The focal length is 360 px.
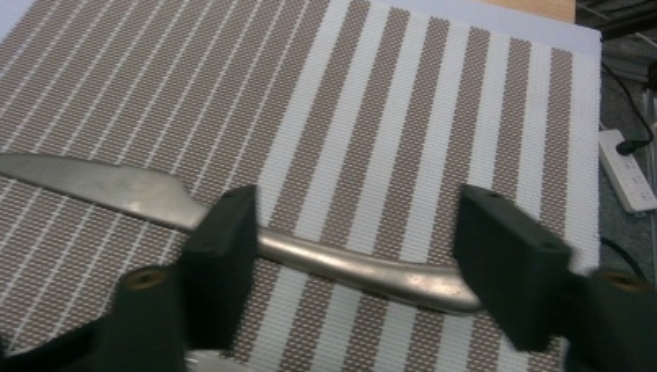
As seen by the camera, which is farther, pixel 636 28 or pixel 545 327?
pixel 636 28

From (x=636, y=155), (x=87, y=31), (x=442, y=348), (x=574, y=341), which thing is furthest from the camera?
(x=636, y=155)

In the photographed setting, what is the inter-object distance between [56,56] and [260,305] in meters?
0.164

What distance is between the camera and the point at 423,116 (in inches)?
6.91

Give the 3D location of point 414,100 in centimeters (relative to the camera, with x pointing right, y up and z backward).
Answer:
(4.3, 4.3, -17.9)

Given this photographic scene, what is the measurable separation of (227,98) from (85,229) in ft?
0.278

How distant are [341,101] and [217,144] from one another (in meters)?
0.063

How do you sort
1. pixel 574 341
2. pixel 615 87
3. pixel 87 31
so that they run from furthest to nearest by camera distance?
pixel 615 87, pixel 87 31, pixel 574 341

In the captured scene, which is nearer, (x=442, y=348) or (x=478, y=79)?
(x=442, y=348)

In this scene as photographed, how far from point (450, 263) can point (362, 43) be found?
12.1 centimetres

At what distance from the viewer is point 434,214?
6.17 inches

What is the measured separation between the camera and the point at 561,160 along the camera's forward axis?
0.171 m

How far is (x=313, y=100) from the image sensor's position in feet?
0.576

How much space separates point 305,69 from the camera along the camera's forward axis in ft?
0.599

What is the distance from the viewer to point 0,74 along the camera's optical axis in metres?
0.172

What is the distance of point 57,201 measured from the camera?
149 millimetres

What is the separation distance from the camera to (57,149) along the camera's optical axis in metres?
0.159

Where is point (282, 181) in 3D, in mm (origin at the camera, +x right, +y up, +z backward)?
(-20, 2, -158)

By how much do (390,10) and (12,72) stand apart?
198 mm

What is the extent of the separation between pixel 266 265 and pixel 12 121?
139 mm

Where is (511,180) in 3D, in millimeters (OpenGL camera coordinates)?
(85, 3, -165)

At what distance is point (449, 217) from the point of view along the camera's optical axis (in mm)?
156

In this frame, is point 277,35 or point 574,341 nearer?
point 574,341
